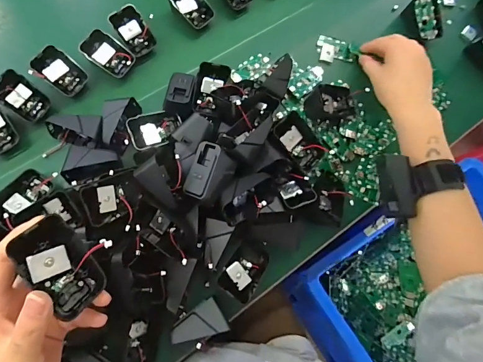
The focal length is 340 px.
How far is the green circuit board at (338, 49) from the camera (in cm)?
53.0
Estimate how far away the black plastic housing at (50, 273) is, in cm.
26.1
